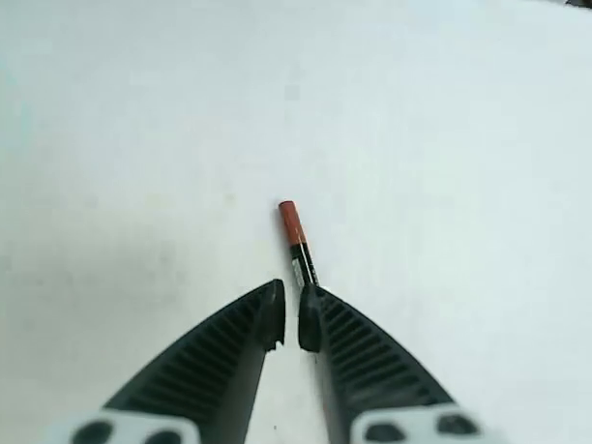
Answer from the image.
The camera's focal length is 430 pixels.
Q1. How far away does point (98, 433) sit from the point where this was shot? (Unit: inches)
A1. Roughly 3.0 in.

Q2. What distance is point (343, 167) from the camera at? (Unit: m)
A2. Roughly 0.256 m.

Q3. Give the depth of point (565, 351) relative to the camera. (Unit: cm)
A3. Roughly 23.4 cm.

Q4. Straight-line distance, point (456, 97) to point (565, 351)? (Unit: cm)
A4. Roughly 16.5 cm.

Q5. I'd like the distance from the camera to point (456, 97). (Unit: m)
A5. Roughly 0.283 m.

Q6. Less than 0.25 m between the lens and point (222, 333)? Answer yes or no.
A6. Yes.

